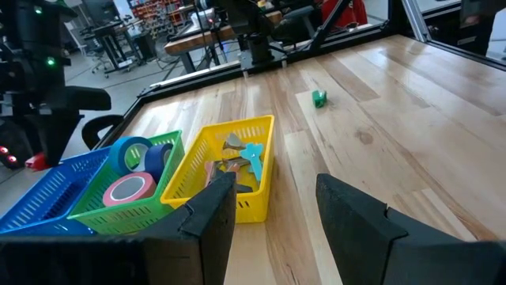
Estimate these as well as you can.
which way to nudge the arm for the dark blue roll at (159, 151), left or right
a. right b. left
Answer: b.
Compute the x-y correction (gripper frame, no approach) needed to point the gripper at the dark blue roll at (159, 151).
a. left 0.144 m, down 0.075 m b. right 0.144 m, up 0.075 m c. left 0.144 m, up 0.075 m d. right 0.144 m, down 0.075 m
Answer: a.
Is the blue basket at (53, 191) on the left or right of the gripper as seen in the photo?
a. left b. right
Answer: a.
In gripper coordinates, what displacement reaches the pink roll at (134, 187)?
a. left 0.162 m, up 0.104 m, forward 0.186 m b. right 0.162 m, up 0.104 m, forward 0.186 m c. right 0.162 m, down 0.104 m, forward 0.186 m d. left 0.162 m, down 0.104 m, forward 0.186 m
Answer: d.
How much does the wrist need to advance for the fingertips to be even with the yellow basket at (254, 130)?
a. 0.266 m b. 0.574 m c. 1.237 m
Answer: a.
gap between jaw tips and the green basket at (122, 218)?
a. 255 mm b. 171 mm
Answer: a.
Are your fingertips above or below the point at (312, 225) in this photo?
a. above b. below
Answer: a.
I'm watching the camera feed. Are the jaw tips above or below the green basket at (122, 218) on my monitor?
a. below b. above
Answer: b.
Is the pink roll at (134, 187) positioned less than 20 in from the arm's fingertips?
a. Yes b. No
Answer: a.
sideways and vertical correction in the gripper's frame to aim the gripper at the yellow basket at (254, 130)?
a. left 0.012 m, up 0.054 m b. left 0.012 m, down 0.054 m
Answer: b.
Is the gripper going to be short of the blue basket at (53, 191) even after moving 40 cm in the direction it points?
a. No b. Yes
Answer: a.
